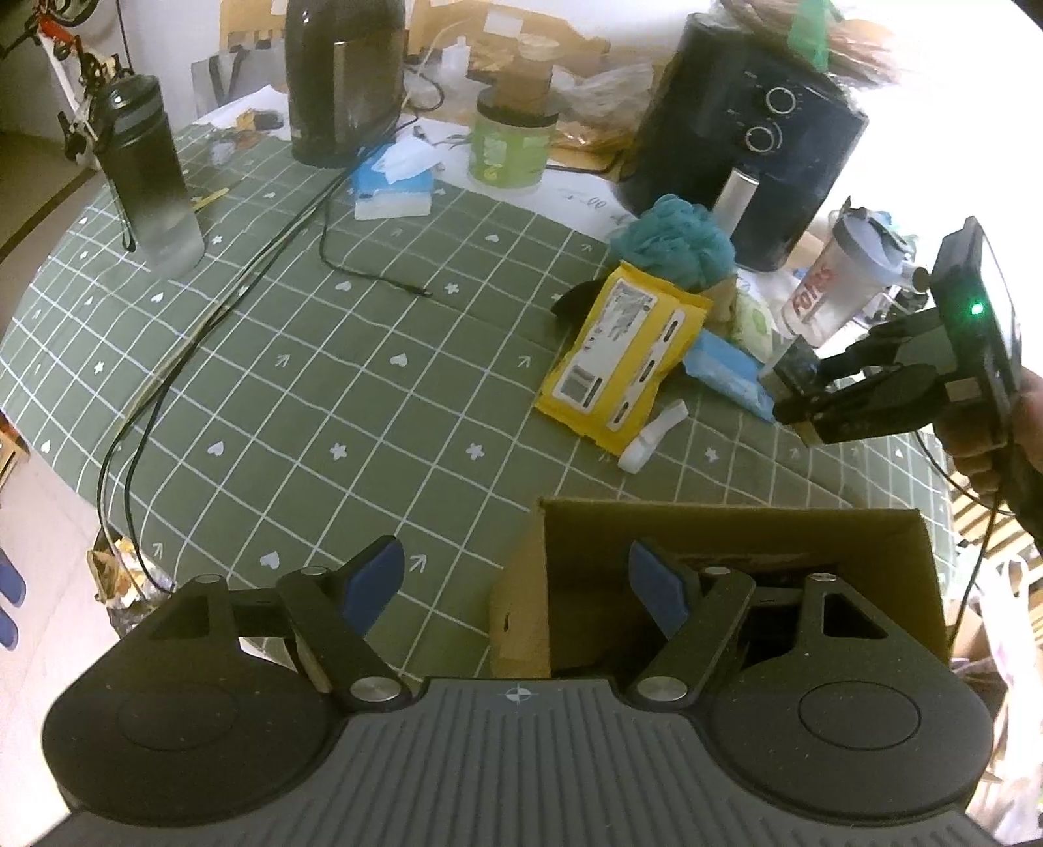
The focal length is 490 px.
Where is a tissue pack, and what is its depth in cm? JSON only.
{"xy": [396, 189], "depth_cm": 45.3}
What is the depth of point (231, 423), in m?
0.339
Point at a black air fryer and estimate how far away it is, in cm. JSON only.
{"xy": [750, 131], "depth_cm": 38.1}
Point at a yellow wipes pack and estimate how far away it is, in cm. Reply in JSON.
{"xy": [626, 352], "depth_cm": 35.5}
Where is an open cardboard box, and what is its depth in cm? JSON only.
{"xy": [737, 522], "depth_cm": 20.3}
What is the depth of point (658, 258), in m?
0.410
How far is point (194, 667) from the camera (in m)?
0.055
